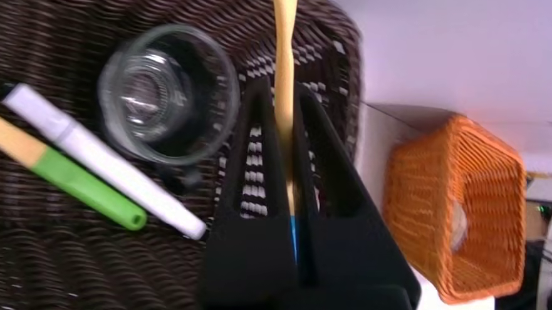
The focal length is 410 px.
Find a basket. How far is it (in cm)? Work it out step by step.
Pixel: (453, 168)
Edges: (453, 116), (453, 303)
Apparent size = 303 − 116 = 187 px
Real size ≈ 19.2 cm
Distance from the camera = focal length × real size ÷ apparent size = 410 × 19.2 ÷ 187 = 42.1 cm
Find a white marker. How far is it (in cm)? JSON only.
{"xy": [55, 124], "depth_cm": 21.6}
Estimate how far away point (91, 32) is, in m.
0.240
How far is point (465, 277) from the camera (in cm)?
50.1
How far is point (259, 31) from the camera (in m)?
0.262
